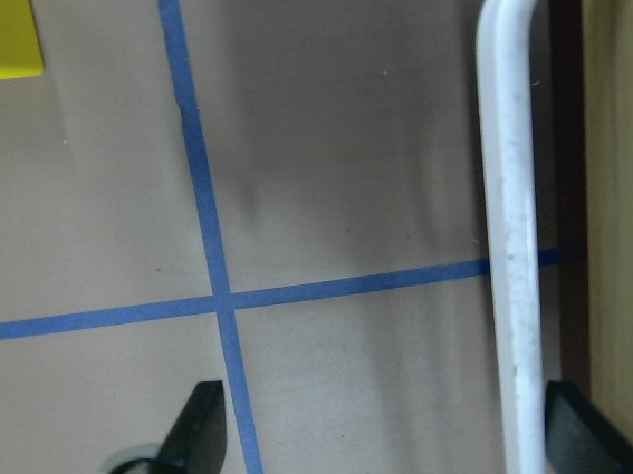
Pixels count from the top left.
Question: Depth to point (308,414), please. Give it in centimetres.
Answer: 32.3 centimetres

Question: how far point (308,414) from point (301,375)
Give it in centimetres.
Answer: 2.8 centimetres

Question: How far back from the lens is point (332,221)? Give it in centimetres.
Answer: 28.8 centimetres

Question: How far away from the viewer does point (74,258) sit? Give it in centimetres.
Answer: 28.5 centimetres

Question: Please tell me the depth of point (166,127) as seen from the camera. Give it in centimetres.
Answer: 26.8 centimetres

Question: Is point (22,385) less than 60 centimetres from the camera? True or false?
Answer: true

